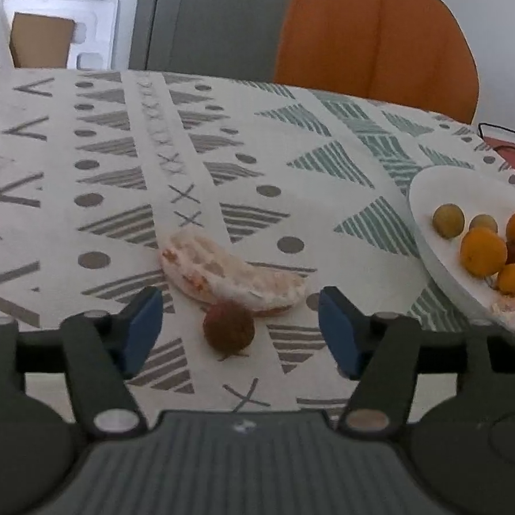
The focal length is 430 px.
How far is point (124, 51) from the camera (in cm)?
155.7
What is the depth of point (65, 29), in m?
1.398
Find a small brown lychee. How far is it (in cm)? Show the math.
Position in the image: (228, 326)
Edge pixels: (209, 306), (246, 347)
Size in pixels = sqrt((246 - 209)^2 + (347 - 306)^2) = 55 px
Actual size ≈ 2.7 cm
Distance = focal length * actual size / size in pixels = 430 * 2.7 / 55 = 21.1 cm
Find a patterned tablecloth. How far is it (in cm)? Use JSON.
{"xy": [16, 178], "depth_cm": 26.5}
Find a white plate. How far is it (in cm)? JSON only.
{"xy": [437, 189], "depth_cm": 33.0}
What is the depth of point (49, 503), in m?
0.039
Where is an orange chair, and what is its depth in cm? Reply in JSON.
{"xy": [373, 39], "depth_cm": 77.0}
